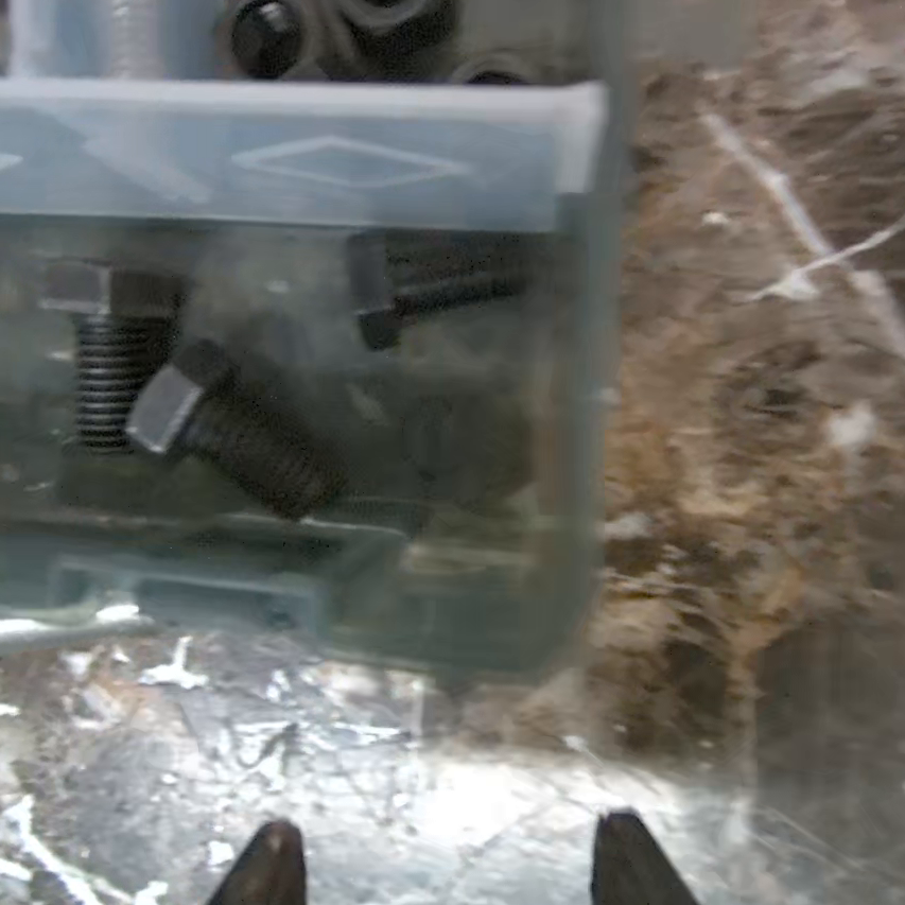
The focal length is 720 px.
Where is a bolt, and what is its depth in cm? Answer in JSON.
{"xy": [193, 417], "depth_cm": 12.5}
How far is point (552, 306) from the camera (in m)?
0.137
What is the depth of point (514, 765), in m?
0.142
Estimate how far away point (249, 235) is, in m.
0.144
